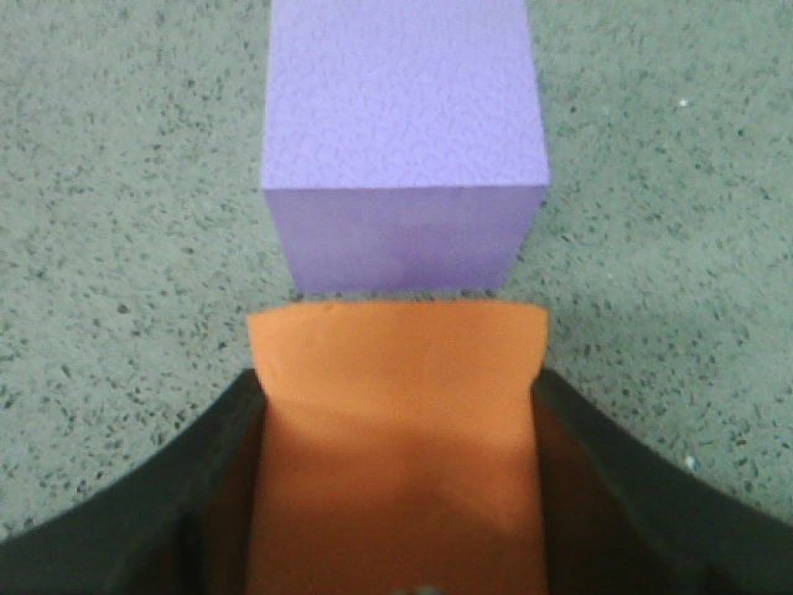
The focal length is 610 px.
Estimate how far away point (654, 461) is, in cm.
8.4
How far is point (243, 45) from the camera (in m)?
0.22
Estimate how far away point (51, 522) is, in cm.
6.9
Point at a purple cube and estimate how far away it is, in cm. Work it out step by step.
Pixel: (405, 174)
Edge pixels: (264, 146), (544, 146)
Size in the image = 544 - 264 = 280 px
Physical size ≈ 5.9 cm
Distance from the camera = focal length * physical size / size in the image = 610 * 5.9 / 280 = 12.9 cm
